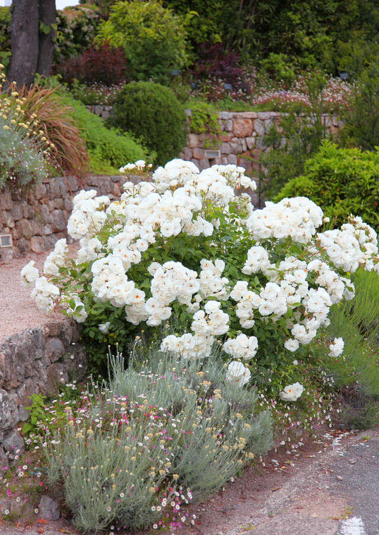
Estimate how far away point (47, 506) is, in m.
2.94
